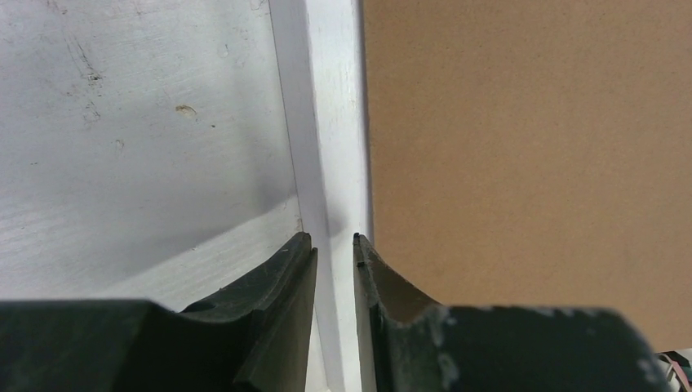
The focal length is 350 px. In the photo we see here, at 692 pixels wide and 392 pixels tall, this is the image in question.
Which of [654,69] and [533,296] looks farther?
[533,296]

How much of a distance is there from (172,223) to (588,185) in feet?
0.699

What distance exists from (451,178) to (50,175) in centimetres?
15.9

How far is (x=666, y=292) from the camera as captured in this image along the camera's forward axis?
0.829ft

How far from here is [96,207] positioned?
0.119 metres

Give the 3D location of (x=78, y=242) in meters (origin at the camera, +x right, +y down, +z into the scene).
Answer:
(-0.092, 0.015, 0.121)

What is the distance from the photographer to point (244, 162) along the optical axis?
0.476 ft

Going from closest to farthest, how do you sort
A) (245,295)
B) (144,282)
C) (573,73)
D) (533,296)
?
1. (245,295)
2. (144,282)
3. (573,73)
4. (533,296)

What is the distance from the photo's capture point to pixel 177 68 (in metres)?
0.116

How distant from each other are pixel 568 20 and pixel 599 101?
4.7cm

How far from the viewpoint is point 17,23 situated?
0.090 m

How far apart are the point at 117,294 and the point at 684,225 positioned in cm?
32.0

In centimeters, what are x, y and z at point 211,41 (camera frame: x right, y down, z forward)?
(-4.5, -5.4, 11.8)

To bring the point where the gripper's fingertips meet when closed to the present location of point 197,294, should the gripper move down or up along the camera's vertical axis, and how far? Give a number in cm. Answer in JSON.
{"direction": "down", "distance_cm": 2.6}

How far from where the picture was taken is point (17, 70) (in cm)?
9.4

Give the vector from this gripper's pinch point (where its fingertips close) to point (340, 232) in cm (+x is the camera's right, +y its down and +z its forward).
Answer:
(0.4, -0.3, 1.0)

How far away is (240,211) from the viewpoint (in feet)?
0.506

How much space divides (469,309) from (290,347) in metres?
0.069

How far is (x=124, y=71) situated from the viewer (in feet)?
0.353

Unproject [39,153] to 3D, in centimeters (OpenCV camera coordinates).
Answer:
(-9.1, -1.4, 10.4)

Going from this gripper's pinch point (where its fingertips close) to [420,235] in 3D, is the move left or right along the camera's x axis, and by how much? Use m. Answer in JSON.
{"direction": "right", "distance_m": 0.045}

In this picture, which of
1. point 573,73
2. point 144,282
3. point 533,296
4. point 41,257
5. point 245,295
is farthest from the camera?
point 533,296

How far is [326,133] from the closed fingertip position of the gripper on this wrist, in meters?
0.045

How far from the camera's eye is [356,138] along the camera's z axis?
141 mm

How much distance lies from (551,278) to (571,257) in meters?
0.018

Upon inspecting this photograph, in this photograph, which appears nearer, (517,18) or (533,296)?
(517,18)

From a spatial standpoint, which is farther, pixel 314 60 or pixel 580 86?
pixel 580 86
